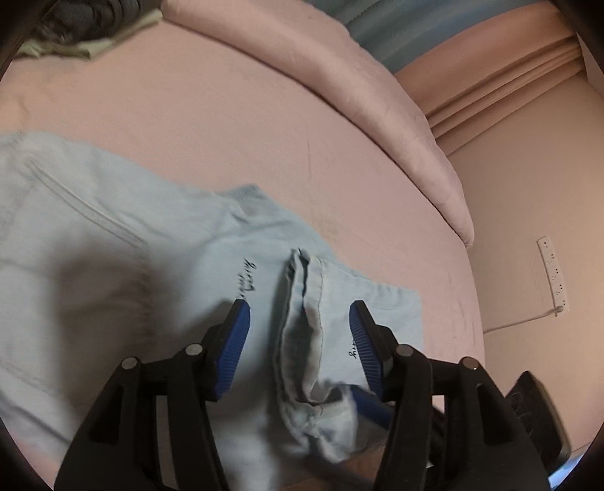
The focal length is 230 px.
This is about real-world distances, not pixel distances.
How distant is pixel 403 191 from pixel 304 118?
268 millimetres

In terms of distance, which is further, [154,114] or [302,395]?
[154,114]

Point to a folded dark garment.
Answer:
(87, 19)

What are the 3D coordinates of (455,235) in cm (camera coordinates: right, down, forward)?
(54.6, -3.9, 69.0)

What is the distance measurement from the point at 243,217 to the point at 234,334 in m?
0.091

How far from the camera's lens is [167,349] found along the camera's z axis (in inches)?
3.76

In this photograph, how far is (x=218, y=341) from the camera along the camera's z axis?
3.10 inches

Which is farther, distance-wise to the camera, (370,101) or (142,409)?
(370,101)

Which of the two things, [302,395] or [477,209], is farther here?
[477,209]

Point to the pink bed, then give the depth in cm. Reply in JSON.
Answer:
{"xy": [226, 125], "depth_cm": 19.4}

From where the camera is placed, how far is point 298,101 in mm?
302

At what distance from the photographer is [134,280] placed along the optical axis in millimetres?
99

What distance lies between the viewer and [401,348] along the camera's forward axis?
0.072 meters

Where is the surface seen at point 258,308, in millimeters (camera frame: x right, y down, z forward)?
(-27, 39, 139)

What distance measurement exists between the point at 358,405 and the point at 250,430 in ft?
0.255

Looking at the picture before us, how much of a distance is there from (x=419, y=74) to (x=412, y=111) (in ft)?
1.571

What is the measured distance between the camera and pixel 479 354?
513mm

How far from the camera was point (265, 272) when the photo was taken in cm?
15.3

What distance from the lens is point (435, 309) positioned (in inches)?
13.83
